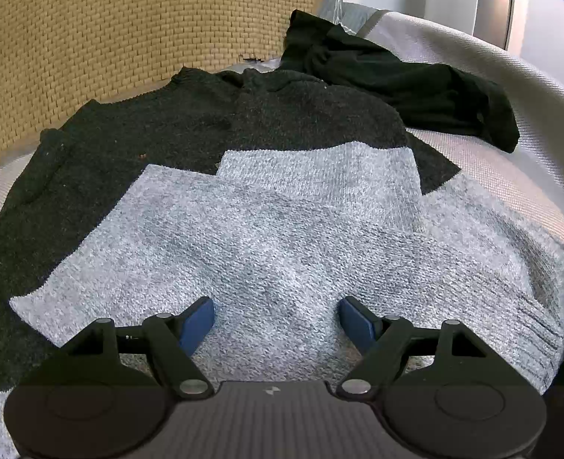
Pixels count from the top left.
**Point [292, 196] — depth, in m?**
0.203 meters

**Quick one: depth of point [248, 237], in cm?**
16.9 centimeters

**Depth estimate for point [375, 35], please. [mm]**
463 millimeters

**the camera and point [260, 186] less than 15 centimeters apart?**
No

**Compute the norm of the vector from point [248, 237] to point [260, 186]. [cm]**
5.9 centimeters

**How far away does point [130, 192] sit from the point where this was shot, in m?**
0.216 meters

